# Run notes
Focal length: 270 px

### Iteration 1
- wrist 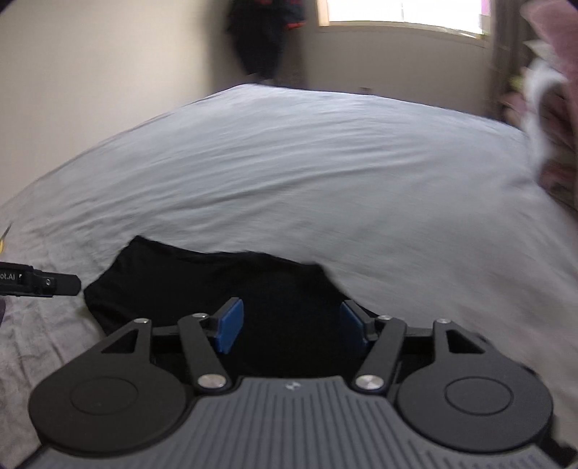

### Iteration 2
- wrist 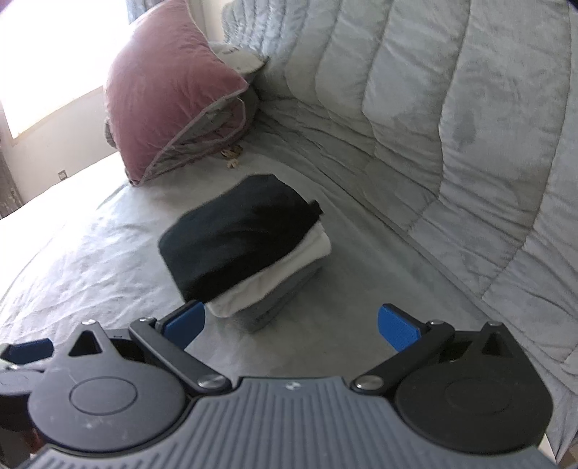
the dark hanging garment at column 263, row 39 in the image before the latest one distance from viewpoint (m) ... 1.659
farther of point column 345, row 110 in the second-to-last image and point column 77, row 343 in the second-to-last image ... point column 345, row 110 in the second-to-last image
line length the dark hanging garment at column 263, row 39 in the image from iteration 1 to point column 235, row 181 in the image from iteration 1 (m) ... 1.896
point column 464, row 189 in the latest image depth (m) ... 0.278
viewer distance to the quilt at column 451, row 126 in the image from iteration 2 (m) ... 0.246
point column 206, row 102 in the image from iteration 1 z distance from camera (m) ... 1.179
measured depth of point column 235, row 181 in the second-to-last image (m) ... 0.448
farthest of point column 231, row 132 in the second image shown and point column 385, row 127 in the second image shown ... point column 231, row 132 in the second image shown
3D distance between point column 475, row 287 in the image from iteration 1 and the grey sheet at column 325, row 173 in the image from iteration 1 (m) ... 0.300
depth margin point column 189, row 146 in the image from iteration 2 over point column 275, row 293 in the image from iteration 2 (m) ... 0.441
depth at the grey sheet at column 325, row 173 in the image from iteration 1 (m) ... 0.444
